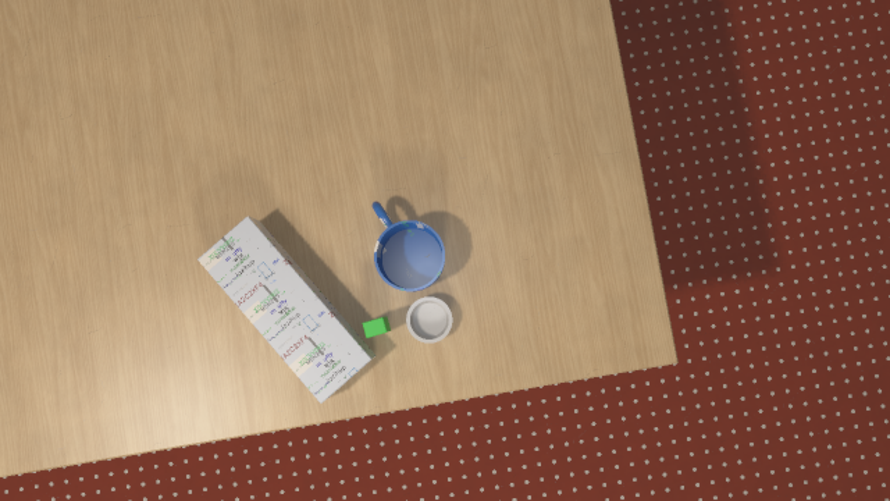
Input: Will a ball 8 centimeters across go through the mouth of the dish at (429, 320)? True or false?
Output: False.
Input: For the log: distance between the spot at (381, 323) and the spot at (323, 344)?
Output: 7 centimeters.
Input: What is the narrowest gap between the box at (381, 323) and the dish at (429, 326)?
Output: 2 centimeters.
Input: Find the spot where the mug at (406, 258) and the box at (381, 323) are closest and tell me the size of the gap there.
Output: 3 centimeters.
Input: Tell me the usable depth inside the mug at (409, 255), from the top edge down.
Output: 6 centimeters.
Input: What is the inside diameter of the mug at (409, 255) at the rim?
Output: 7 centimeters.
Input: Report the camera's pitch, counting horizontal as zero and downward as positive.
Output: 86°.
